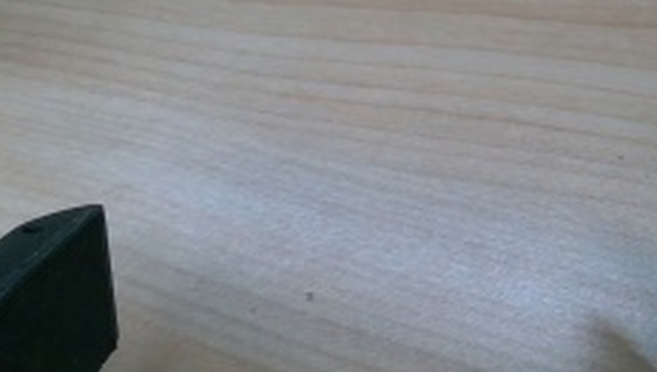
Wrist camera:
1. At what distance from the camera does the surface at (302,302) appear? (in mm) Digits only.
92
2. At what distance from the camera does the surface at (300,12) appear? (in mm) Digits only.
121
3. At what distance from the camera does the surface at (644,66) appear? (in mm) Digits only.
112
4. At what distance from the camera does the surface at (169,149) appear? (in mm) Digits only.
106
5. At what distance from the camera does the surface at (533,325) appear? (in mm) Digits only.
89
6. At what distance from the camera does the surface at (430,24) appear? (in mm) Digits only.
119
